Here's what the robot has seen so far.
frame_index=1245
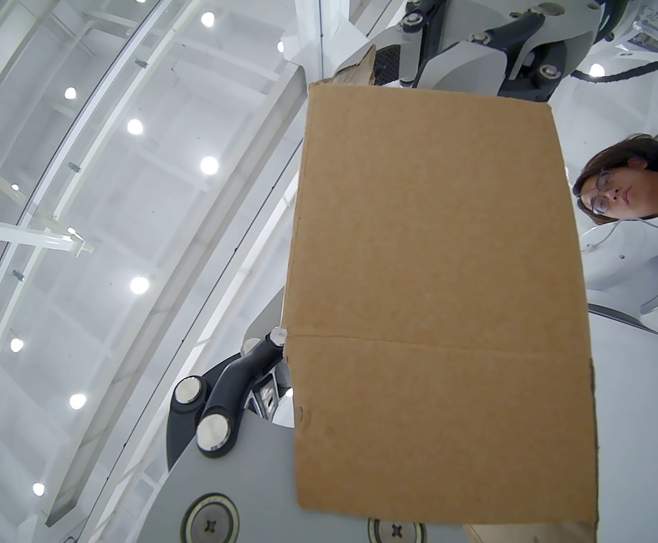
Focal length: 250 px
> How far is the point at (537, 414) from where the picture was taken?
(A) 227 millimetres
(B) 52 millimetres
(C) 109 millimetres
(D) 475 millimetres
B
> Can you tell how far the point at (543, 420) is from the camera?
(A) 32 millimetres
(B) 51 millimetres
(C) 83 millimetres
B
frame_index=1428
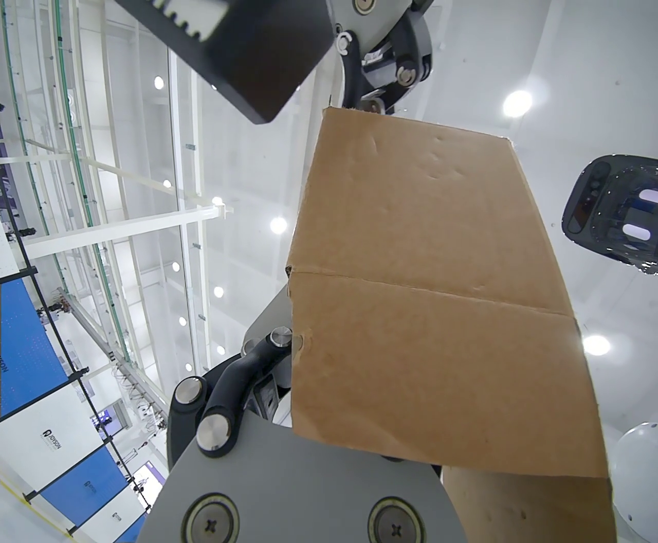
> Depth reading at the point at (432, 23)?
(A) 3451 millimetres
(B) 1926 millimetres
B
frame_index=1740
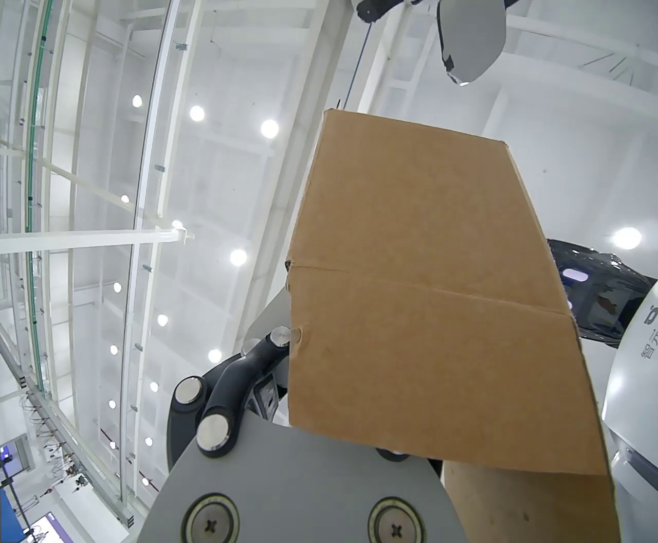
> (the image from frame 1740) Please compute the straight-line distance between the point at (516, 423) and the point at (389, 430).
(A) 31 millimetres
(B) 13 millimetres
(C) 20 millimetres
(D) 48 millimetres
A
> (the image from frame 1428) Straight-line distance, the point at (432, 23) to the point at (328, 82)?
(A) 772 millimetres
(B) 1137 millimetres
B
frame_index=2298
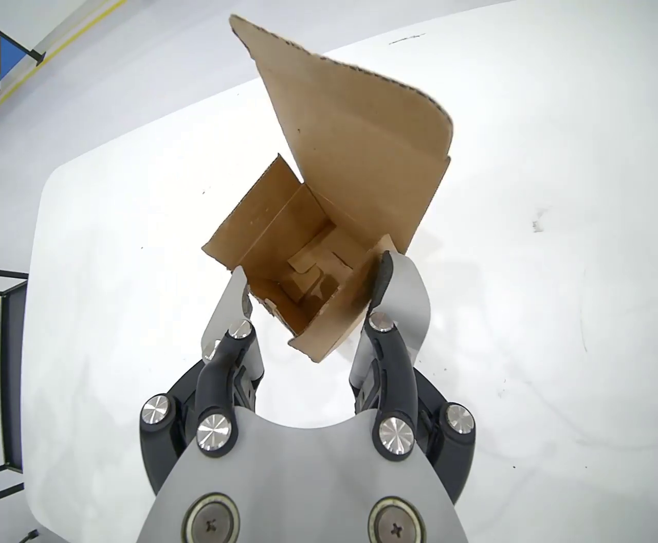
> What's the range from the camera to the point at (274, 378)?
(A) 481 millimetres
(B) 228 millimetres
B
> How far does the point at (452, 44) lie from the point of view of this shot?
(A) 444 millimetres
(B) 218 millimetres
B
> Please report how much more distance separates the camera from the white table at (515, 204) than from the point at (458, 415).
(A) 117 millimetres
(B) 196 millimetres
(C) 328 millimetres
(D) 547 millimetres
A
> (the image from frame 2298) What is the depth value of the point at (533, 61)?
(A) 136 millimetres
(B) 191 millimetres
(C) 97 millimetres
B
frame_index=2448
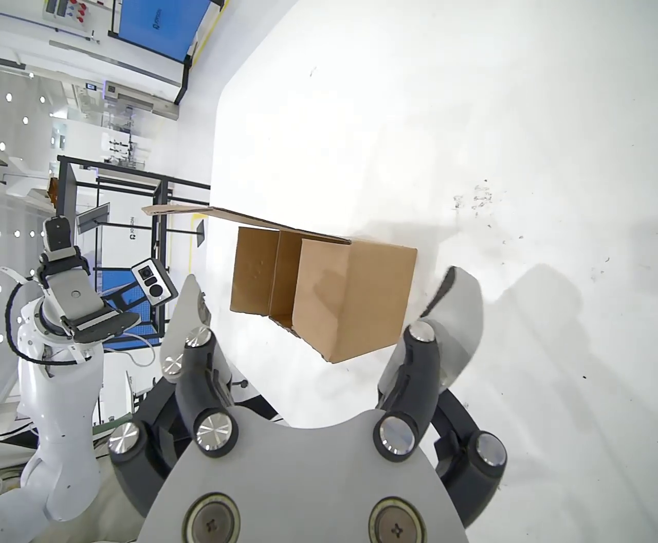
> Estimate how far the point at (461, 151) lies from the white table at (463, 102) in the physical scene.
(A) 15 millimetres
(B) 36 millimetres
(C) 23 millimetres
B
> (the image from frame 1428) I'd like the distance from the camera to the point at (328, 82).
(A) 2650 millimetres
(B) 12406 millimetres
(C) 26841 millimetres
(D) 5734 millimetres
A
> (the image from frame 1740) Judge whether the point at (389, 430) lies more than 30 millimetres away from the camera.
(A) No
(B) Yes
B
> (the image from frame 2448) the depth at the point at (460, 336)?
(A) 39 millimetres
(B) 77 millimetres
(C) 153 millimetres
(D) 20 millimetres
B
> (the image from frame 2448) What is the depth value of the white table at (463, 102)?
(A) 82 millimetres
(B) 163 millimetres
B
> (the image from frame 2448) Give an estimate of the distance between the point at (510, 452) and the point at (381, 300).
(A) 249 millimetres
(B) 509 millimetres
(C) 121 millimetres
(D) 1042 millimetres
C
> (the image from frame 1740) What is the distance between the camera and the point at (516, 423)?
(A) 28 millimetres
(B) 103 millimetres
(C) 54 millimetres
C
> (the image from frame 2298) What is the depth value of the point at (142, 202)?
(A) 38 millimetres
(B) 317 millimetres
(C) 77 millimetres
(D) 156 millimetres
B
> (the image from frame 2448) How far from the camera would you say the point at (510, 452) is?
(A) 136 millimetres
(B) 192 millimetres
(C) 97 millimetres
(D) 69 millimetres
A
